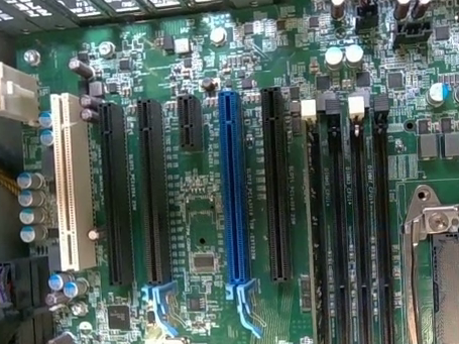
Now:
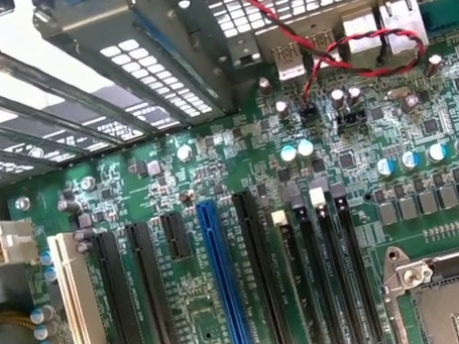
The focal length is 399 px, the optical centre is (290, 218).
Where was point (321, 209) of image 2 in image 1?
[358, 122]
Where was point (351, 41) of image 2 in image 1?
out of view
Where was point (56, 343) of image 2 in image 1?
[40, 215]
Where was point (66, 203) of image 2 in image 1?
[78, 63]
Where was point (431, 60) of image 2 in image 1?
out of view
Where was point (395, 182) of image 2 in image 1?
[444, 115]
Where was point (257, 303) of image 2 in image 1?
[263, 216]
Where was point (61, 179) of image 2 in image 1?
[78, 38]
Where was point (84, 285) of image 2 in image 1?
[80, 155]
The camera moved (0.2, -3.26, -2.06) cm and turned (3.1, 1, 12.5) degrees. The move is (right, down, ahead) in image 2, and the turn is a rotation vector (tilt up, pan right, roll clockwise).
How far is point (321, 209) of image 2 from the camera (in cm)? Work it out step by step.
Same point in image 1: (358, 122)
Lens distortion: small
With the camera's turn undone = (358, 122) rotated by (-3.1, -1, -12.5) degrees = (330, 133)
Parallax in y = 133 - 209 = -76 px
Pixels from centre = 133 - 218 = -85 px
Depth = (focal length · move down - pixels from centre · move ahead) / parallax = (399 · (-3.26) - (-85) · (-2.06)) / (-76) = (-1300.74 - 175.1) / (-76) = -1475.84 / (-76) = 19.4 cm
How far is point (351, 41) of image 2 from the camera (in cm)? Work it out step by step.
Same point in image 1: out of view, so can't triangulate
Estimated depth ≈ 18.0 cm
